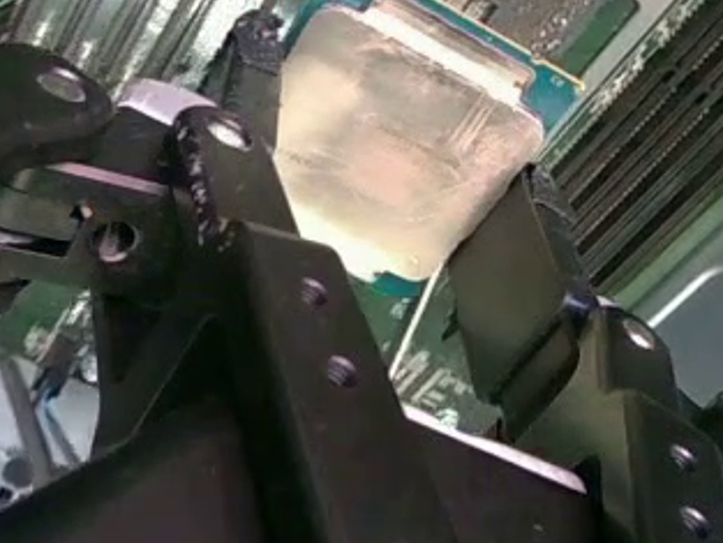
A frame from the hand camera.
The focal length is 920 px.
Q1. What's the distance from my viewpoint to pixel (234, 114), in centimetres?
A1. 11.7 centimetres

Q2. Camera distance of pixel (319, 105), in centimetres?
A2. 14.0 centimetres

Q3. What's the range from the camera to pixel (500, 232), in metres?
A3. 0.148 metres

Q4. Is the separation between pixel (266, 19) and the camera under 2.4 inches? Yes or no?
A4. no

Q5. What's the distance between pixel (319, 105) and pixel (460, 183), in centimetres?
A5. 2.7 centimetres

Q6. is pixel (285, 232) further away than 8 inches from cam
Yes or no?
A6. no

